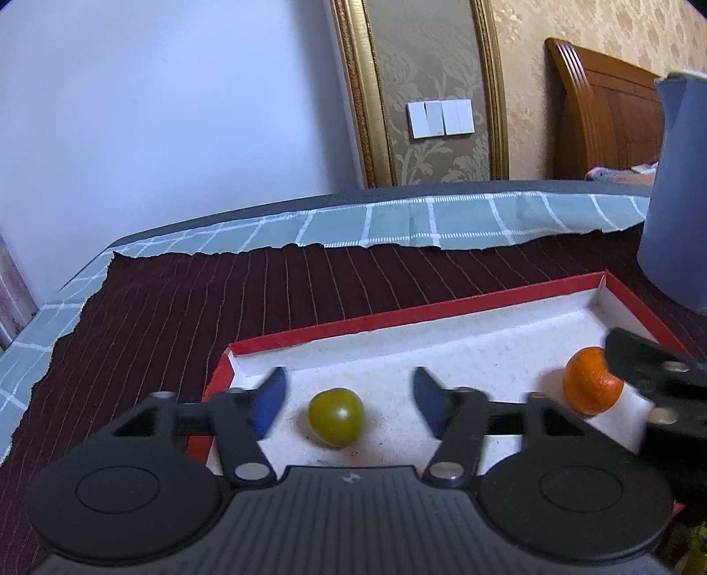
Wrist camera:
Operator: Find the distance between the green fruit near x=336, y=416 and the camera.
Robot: The green fruit near x=336, y=416 has a depth from the camera of 0.171 m.
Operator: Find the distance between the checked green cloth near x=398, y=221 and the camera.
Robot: The checked green cloth near x=398, y=221 has a depth from the camera of 0.433 m.
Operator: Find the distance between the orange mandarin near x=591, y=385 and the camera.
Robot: The orange mandarin near x=591, y=385 has a depth from the camera of 0.147 m.
